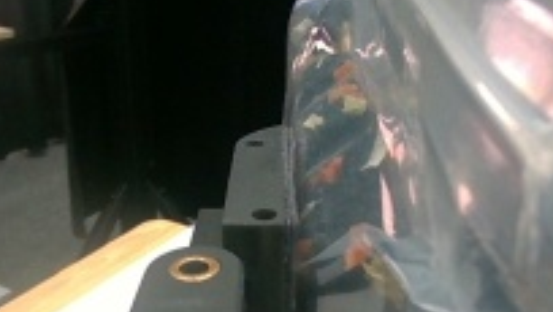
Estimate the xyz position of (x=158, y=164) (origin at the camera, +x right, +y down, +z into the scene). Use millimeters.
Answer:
(-311, 24, 1580)

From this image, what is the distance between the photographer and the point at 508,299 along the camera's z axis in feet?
0.206

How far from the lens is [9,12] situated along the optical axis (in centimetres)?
243.7

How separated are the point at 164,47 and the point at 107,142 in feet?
0.955

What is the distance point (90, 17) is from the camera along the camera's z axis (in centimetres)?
145.0

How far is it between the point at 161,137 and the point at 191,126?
0.095 meters

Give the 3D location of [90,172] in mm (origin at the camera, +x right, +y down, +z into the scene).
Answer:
(-481, 45, 1549)

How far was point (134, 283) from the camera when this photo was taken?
57.7cm

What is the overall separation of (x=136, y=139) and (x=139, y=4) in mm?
323

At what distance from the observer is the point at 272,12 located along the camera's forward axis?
1.355 metres

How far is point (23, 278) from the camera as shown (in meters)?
1.725

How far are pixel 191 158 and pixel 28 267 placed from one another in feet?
2.177

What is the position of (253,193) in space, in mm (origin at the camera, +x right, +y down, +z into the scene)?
(-4, 6, 96)

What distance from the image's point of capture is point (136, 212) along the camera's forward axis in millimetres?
1539

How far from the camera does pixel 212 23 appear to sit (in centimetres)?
141.9

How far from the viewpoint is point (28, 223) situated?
203.8 cm
